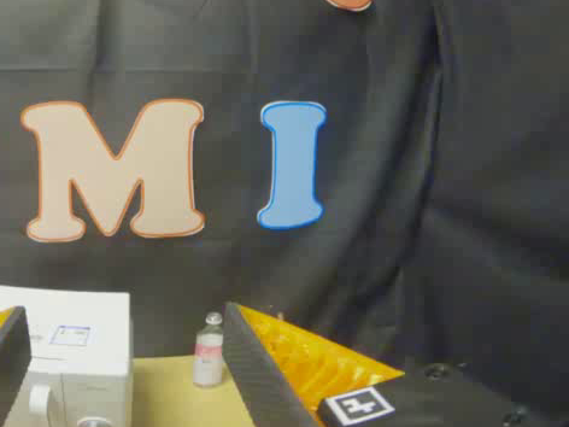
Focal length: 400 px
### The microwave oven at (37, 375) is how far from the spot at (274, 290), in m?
0.565 metres

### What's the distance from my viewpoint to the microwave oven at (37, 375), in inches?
13.4 inches

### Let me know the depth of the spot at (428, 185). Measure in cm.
95.3 centimetres

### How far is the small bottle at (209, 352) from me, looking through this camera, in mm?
677 millimetres

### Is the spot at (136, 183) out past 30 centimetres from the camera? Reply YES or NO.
YES

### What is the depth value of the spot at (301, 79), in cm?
77.5 centimetres

